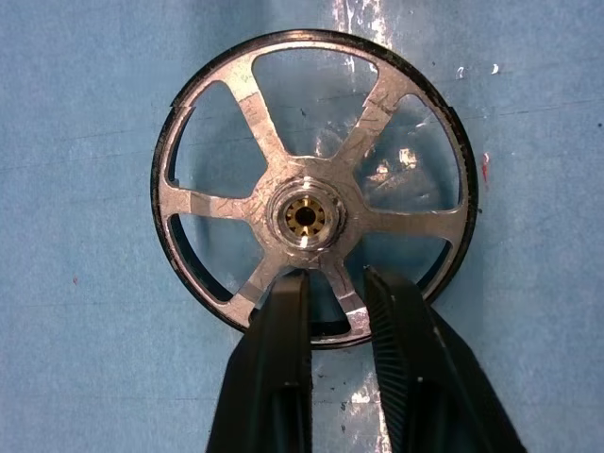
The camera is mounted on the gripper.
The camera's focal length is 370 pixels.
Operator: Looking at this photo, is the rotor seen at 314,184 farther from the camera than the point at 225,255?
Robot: No.
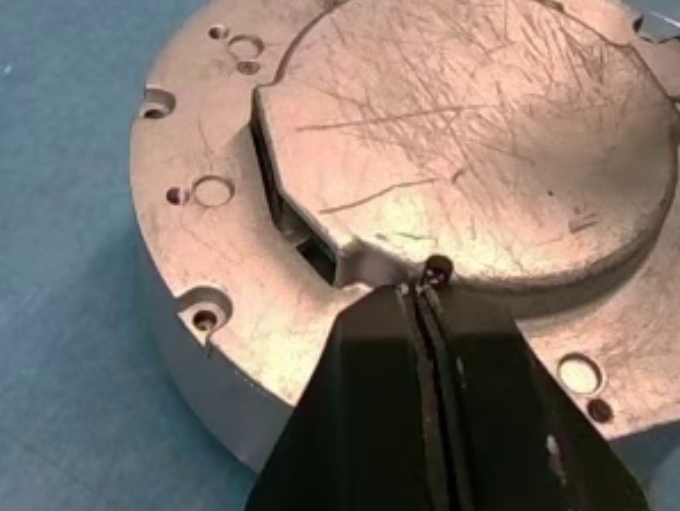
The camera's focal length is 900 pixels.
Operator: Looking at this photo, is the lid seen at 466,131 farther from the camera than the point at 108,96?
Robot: No.
